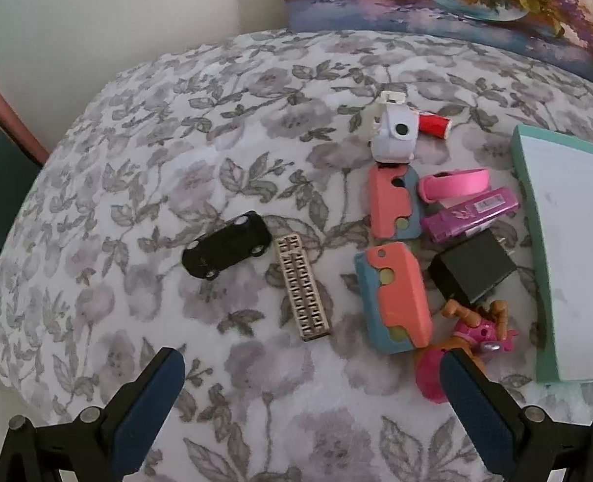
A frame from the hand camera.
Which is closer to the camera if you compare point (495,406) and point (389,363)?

point (495,406)

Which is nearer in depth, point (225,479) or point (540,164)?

point (225,479)

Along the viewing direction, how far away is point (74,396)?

8.7 inches

